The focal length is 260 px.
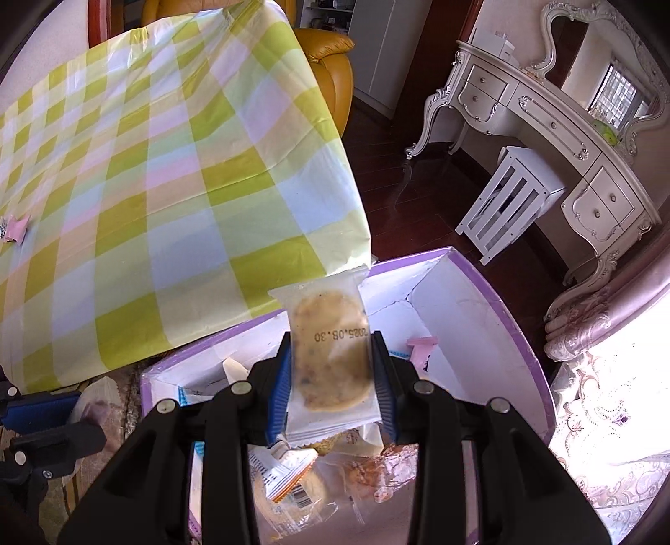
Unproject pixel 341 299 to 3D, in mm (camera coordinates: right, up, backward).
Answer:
(3, -11, -119)

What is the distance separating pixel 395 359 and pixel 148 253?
0.181m

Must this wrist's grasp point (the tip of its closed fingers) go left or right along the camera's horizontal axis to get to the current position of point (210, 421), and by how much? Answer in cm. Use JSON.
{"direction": "left", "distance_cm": 3.7}

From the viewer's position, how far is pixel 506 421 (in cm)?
5.5

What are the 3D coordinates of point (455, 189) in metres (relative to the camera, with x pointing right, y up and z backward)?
(0.719, 0.514, -1.349)

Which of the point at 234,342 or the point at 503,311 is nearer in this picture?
the point at 234,342

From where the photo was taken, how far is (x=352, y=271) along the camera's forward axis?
131mm

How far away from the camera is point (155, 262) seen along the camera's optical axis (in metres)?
0.154

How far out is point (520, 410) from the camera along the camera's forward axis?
0.207m

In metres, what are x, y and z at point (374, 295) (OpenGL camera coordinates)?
(0.041, -0.020, -0.261)

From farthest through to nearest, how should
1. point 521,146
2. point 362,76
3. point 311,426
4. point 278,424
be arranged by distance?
point 362,76
point 521,146
point 311,426
point 278,424

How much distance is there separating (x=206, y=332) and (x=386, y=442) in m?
0.188

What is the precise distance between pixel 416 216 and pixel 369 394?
115.1 centimetres

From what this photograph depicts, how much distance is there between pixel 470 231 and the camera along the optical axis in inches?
41.62

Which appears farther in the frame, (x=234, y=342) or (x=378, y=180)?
(x=378, y=180)

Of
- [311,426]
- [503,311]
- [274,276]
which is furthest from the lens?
[503,311]

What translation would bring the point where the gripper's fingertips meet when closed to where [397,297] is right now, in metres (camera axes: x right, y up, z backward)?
(0.078, 0.011, -0.186)

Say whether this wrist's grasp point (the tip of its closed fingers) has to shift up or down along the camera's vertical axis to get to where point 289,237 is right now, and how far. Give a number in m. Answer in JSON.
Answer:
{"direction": "up", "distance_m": 0.065}

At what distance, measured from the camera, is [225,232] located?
0.580 ft

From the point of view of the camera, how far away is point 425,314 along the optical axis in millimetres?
318

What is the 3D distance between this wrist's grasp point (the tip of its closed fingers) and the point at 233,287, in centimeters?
7.7

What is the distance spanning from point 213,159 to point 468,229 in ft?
3.710

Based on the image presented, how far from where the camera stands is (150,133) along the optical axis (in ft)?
0.748

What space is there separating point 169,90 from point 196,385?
0.412 m

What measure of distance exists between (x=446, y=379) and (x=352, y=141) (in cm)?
145.6

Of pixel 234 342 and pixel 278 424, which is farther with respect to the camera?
pixel 234 342

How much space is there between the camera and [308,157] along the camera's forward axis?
0.640ft
